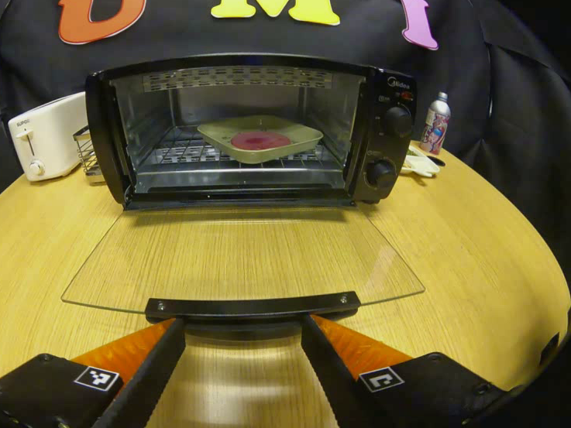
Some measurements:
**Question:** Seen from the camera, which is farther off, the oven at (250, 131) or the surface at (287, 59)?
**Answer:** The oven at (250, 131) is the more distant one.

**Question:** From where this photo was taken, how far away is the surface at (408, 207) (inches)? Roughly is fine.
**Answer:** Somewhere near 12 inches.

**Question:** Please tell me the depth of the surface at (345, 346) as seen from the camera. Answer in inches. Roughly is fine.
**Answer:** It's about 4 inches away.

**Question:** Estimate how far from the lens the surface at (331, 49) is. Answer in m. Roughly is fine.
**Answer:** It's roughly 0.47 metres from the lens.

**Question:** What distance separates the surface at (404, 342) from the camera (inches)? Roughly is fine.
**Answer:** The camera is 6 inches from the surface at (404, 342).

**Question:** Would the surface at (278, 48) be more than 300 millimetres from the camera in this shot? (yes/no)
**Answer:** Yes.

